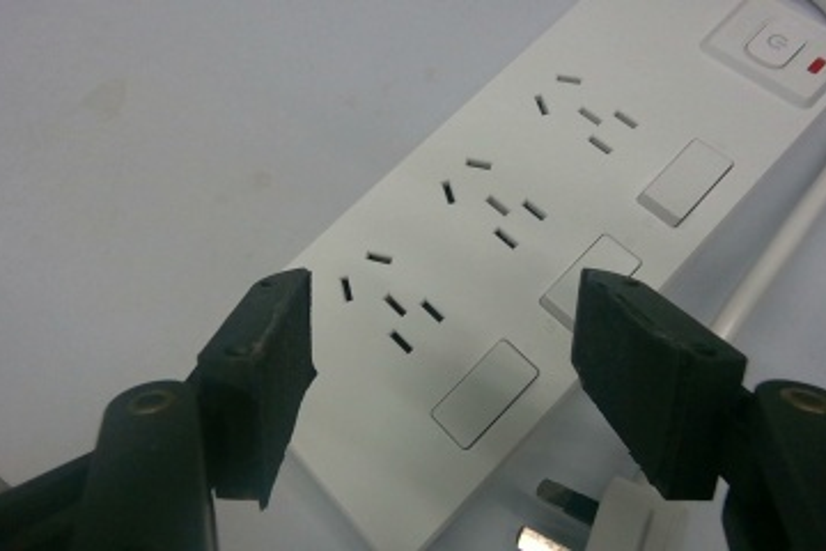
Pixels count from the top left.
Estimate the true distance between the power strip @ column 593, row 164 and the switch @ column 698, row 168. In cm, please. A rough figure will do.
3 centimetres

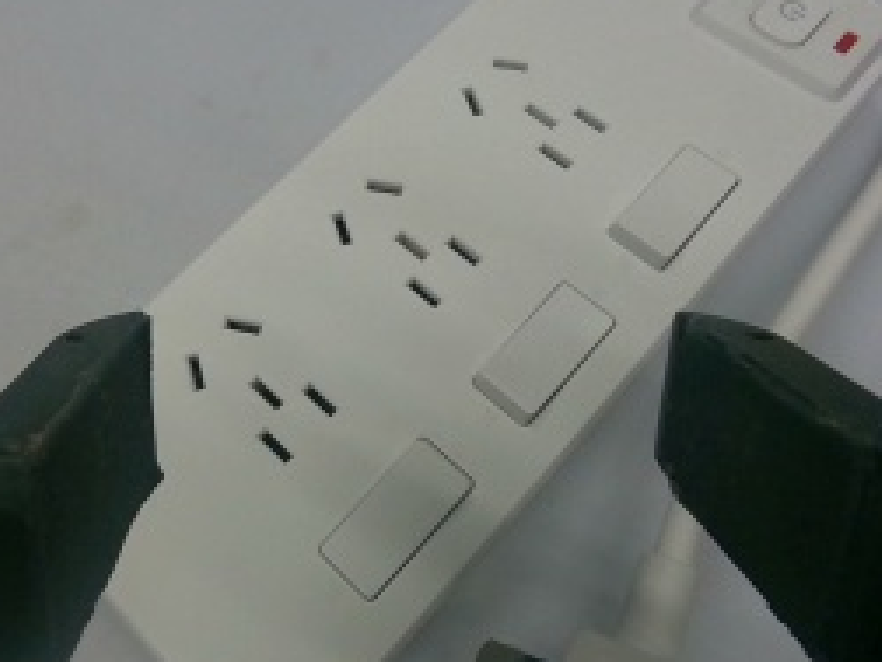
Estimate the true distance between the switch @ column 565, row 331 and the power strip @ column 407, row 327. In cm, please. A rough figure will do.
3 centimetres

